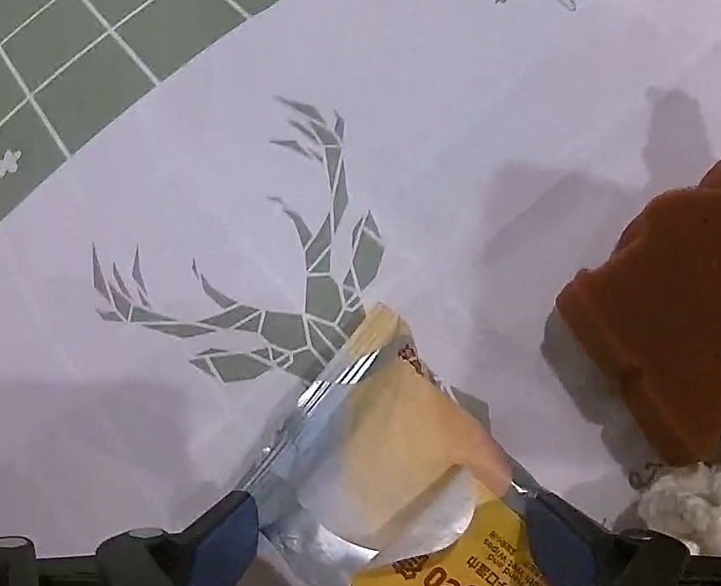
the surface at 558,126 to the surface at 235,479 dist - 16.8cm
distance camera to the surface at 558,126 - 21.8cm
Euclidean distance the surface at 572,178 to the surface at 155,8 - 19.6cm
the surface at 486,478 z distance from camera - 15.3cm
